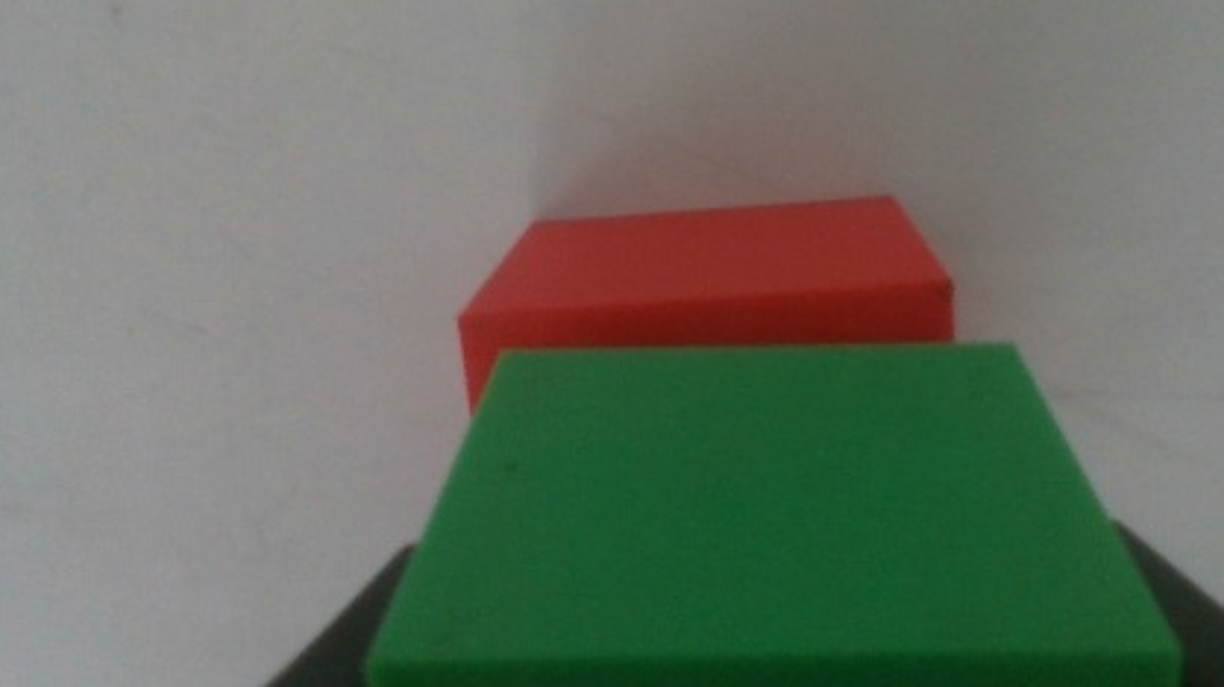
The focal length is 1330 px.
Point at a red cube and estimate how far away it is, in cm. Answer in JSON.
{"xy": [711, 289], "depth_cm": 14.5}
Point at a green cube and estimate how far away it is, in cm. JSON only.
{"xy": [773, 565], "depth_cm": 9.9}
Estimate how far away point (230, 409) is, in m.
0.186
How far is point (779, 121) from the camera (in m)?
0.179
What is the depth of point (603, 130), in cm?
17.9
